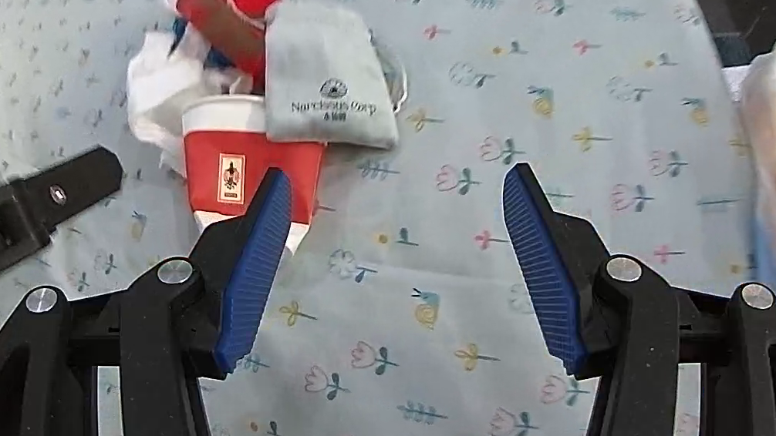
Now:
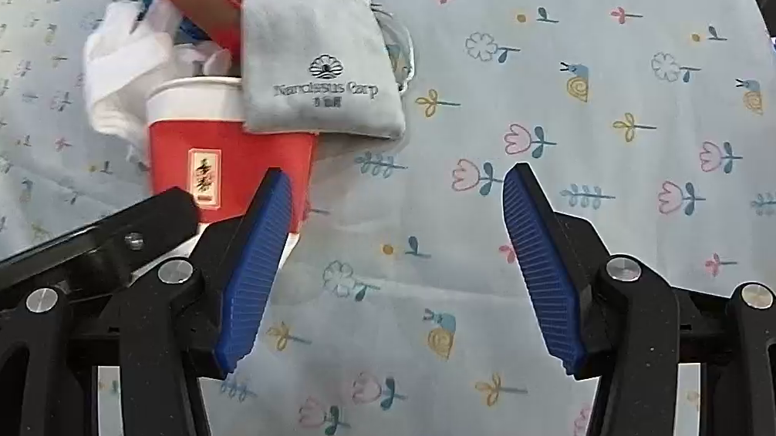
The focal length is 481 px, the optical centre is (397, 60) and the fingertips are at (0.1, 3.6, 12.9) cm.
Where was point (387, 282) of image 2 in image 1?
[382, 266]
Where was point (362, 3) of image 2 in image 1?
[364, 37]
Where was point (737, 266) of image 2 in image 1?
[683, 255]
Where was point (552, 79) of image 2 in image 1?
[521, 100]
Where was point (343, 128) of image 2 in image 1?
[347, 139]
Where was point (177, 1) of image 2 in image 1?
[207, 33]
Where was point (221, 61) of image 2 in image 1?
[245, 83]
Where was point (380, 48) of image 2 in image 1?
[378, 75]
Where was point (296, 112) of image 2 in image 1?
[309, 125]
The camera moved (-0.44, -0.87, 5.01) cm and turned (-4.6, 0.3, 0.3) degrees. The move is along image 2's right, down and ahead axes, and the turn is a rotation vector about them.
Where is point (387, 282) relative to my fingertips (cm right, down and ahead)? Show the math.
In image 1: (382, 266)
Lens distortion: large, but it has little effect on this depth
Without the rotation = (382, 266) rotated by (4.6, -0.3, -0.3) degrees = (381, 222)
Parallax in y = 222 - 282 = -60 px
Pixels from centre = 222 - 60 = 162 px
Depth = (focal length · move down - pixels from centre · move ahead) / parallax = (481 · (-0.87) - 162 · 5.01) / (-60) = (-418.47 - 811.62) / (-60) = -1230.09 / (-60) = 20.5 cm
Right of the camera ≈ -0.4 cm
Down from the camera ≈ 10.2 cm
From the fingertips = (right, down, depth) - fingertips = (-0.4, 10.2, 20.5) - (0.1, 3.6, 12.9) = (-0.5, 6.6, 7.6) cm
Between the fingers? no
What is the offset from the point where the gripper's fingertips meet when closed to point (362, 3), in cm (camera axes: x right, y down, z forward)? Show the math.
In image 1: (364, 37)
Lens distortion: small
Without the rotation = (364, 37) rotated by (4.6, -0.3, -0.3) degrees = (361, -2)
Parallax in y = -2 - 3 = -5 px, too small to triangulate
Estimated depth ≈ 25.4 cm
Right of the camera = (x - centre x) · depth / focal length = (362 - 397) · 25.4 / 481 = -1.8 cm
Down from the camera = (y - centre y) · depth / focal length = (3 - 60) · 25.4 / 481 = -3.0 cm
From the fingertips = (right, down, depth) - fingertips = (-1.8, -3.0, 25.4) - (0.1, 3.6, 12.9) = (-1.9, -6.6, 12.5) cm
Between the fingers? no
